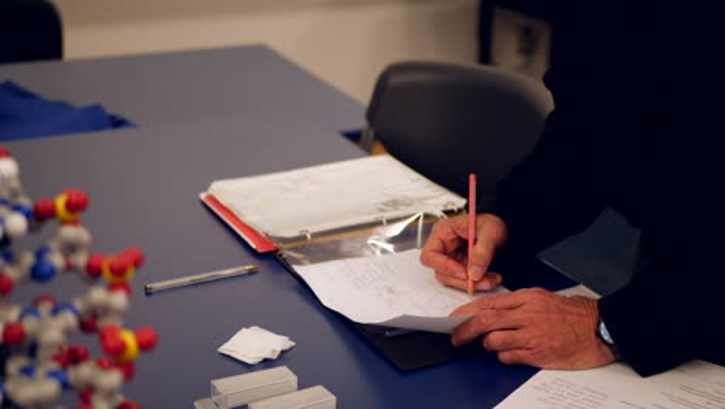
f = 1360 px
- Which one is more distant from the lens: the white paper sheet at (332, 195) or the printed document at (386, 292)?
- The white paper sheet is the farther one.
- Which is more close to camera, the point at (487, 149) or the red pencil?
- The red pencil, it seems.
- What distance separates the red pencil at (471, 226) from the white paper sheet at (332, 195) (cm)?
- 26 centimeters
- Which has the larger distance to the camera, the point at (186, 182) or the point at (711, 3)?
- The point at (186, 182), I'd say.
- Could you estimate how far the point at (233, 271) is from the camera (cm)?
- It's about 161 centimeters away.
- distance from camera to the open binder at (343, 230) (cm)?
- 172 centimeters from the camera.
